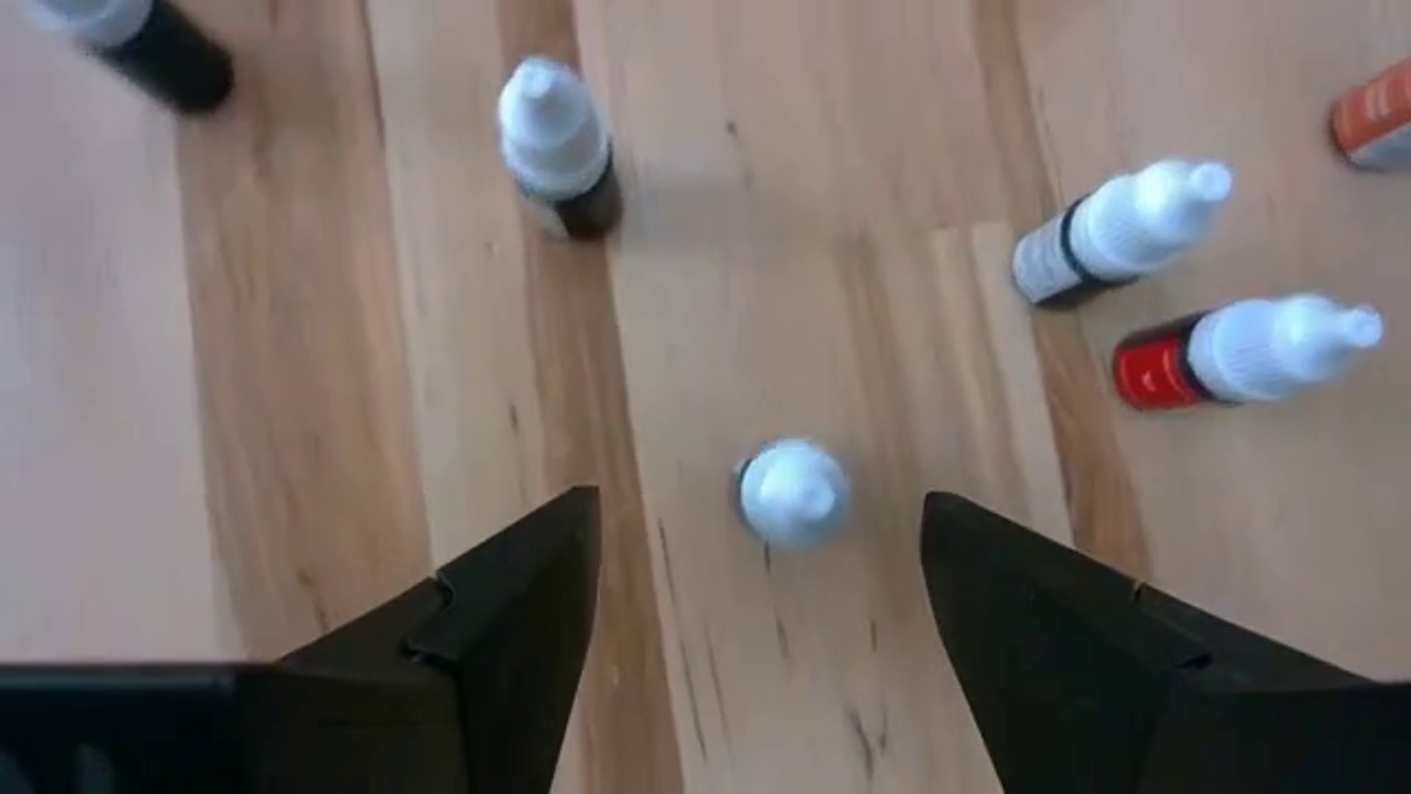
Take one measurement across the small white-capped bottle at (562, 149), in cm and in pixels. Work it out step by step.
True size ~ 1.8 cm
Endpoints: (512, 173), (606, 129)
Size in pixels = sqrt((606 - 512)**2 + (173 - 129)**2) = 104 px
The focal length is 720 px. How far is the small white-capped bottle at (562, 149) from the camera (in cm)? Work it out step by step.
Depth = focal length * true size / size in pixels = 720 * 1.8 / 104 = 12.5 cm
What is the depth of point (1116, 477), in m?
0.154
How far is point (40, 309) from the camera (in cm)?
15.1
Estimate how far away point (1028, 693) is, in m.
0.079
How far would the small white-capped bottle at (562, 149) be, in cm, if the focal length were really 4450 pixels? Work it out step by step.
Depth = focal length * true size / size in pixels = 4450 * 1.8 / 104 = 77.0 cm
